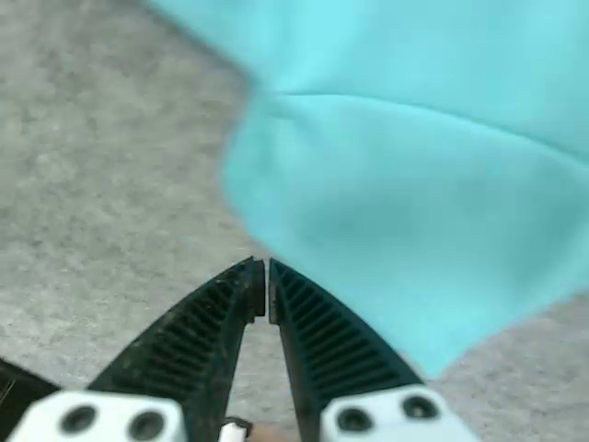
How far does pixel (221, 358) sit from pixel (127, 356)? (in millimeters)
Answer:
20 mm
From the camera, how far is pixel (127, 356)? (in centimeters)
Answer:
9.0 cm
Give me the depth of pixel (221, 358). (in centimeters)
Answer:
9.3 cm
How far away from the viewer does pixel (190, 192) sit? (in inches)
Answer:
5.7 in
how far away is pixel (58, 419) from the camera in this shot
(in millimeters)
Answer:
72 mm
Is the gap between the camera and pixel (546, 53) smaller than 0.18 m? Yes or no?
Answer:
Yes
